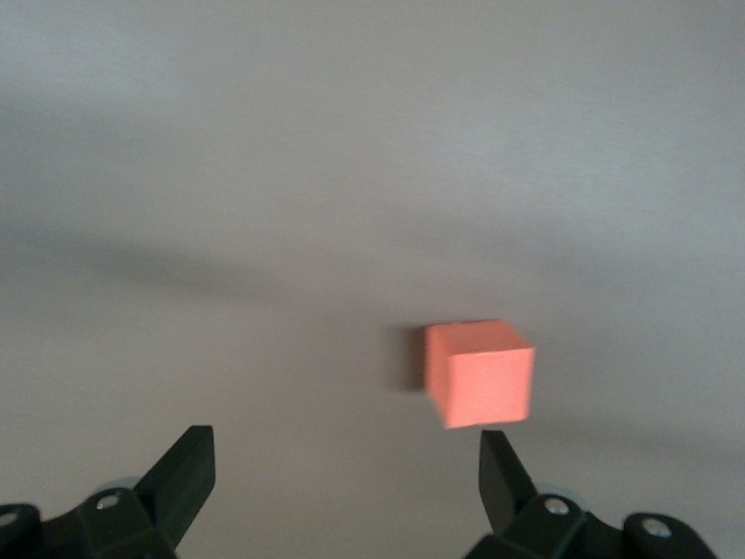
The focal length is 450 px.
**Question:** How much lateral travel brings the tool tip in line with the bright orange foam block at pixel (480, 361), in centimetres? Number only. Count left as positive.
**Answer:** -8.3

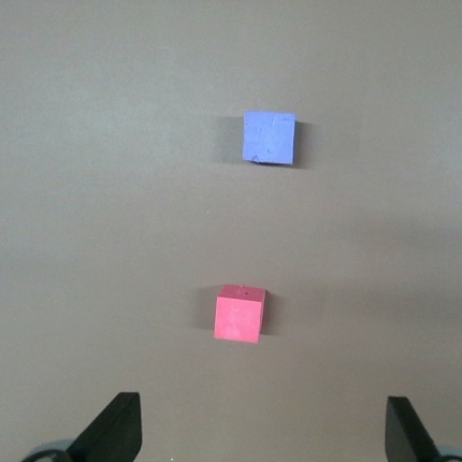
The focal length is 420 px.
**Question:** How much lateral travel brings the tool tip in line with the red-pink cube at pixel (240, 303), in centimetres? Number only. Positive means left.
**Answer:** 5.7

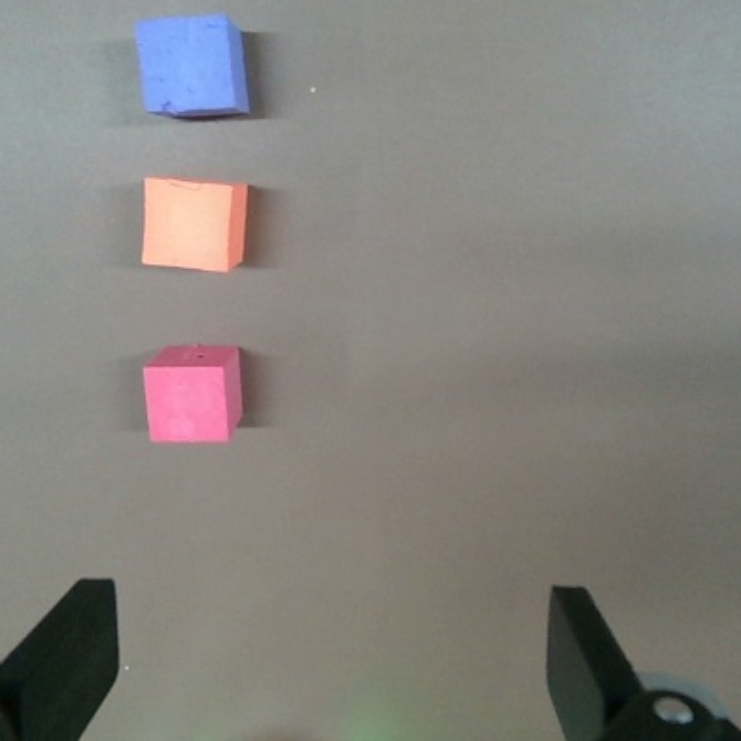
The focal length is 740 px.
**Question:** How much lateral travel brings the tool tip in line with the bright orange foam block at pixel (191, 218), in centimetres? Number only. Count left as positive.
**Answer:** 12.2

